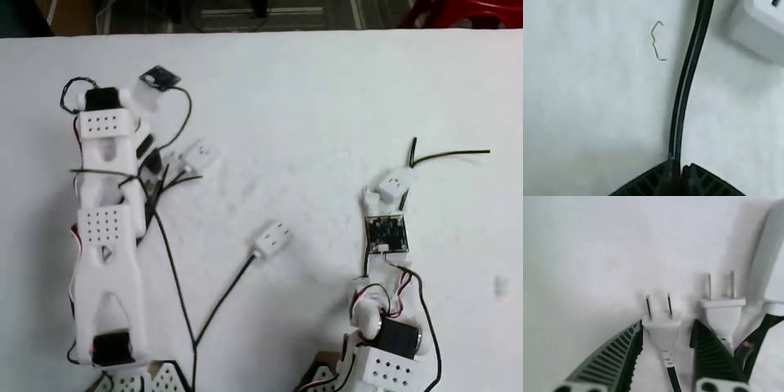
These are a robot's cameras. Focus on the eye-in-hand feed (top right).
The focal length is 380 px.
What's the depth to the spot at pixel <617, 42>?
The spot at pixel <617, 42> sits 137 millimeters from the camera.

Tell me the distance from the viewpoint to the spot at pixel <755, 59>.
The depth of the spot at pixel <755, 59> is 138 millimeters.

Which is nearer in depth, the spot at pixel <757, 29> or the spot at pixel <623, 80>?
Of the spot at pixel <757, 29> and the spot at pixel <623, 80>, the one in front from the camera's view is the spot at pixel <757, 29>.

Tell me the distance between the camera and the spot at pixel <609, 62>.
The distance from the camera to the spot at pixel <609, 62> is 136 millimeters.

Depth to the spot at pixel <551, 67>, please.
The camera sees the spot at pixel <551, 67> at a depth of 135 millimeters.

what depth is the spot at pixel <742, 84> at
The distance between the lens and the spot at pixel <742, 84> is 137 millimeters.

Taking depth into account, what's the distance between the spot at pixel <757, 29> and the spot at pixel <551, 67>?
Straight-line distance, the spot at pixel <757, 29> to the spot at pixel <551, 67>: 70 millimeters.

